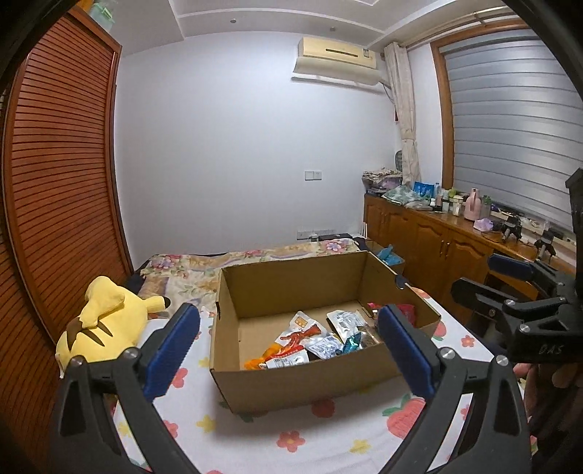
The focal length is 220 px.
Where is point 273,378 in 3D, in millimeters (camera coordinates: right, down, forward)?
(-18, 148, 210)

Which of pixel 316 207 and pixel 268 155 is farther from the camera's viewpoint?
pixel 316 207

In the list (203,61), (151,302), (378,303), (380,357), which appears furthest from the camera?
(203,61)

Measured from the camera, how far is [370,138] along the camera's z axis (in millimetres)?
2078

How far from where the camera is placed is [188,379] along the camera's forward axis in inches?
11.49

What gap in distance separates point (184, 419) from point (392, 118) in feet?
9.096

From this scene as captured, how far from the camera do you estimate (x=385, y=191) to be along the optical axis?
1.971 metres

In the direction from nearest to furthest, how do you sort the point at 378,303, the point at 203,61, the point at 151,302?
1. the point at 378,303
2. the point at 151,302
3. the point at 203,61

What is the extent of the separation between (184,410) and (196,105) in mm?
2129

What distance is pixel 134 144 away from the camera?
5.186 ft

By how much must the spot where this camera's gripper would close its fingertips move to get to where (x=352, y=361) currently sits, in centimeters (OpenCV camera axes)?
(7.3, 10.3, 9.5)

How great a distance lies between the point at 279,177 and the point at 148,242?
4.825 feet

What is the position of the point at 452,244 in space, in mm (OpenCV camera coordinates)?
(1084, 15, 1202)

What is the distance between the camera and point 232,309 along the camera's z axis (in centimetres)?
40.7

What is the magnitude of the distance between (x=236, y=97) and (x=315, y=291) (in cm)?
193.2

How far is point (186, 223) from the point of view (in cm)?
197.9

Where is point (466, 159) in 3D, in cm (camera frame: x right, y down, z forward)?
(148.6, -68.9, 134.2)

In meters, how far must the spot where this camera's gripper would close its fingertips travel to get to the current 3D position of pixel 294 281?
0.315

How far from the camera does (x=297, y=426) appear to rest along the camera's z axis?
228 mm

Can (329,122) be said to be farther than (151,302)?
Yes

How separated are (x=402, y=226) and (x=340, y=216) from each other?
0.734m

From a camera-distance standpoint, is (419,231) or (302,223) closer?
(419,231)

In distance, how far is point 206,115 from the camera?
1.677 m

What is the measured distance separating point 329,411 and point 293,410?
0.166 ft

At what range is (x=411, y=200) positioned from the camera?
66.57 inches

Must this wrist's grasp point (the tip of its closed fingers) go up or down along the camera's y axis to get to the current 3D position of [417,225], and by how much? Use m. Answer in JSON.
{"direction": "up", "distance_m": 0.165}

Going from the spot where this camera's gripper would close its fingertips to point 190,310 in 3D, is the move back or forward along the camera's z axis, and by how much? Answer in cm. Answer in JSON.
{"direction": "back", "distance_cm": 3.2}
